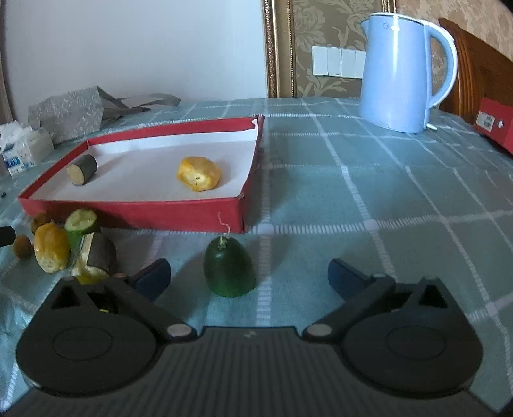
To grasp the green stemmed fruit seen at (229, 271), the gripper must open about 0.030 m.
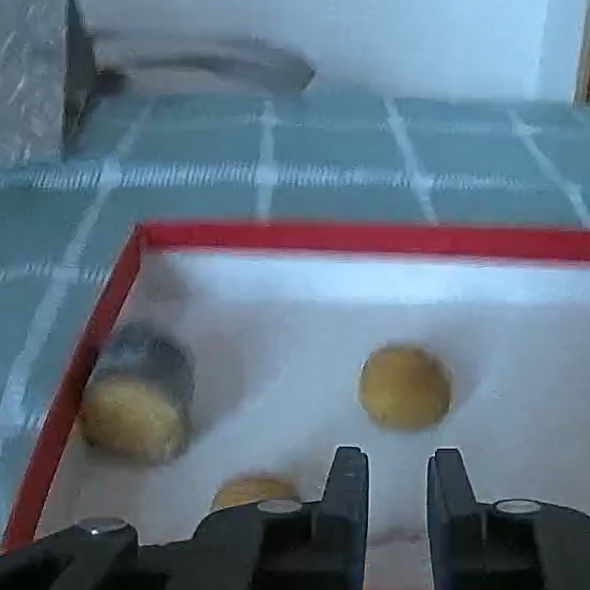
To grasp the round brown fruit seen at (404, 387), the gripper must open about 0.032 m.
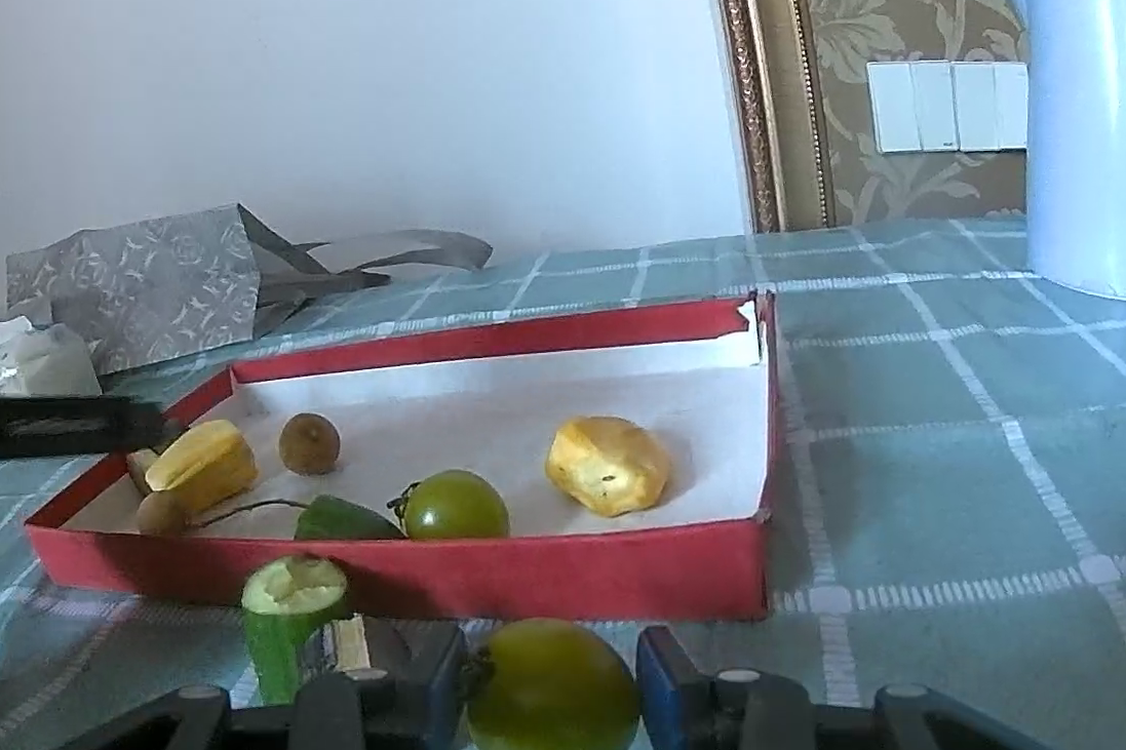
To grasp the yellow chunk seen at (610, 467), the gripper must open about 0.047 m.
